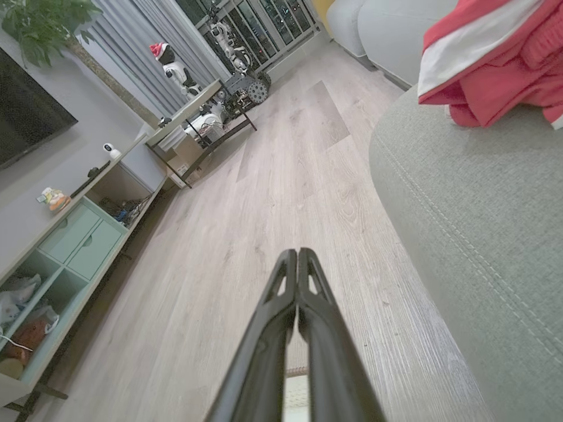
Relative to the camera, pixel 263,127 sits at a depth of 2.34 m.
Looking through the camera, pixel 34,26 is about 2.39 m away.
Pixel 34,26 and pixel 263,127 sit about 2.04 m from each other.
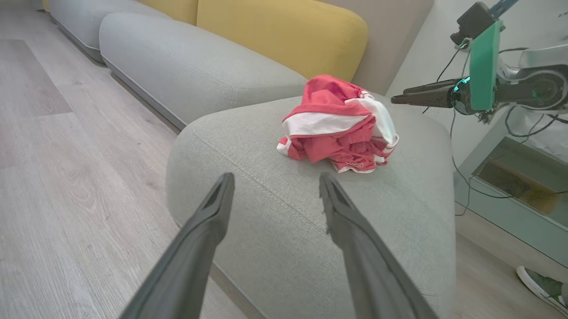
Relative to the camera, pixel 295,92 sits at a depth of 0.92 m.
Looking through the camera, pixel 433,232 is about 0.33 m away.
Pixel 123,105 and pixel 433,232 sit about 1.28 m from each other.
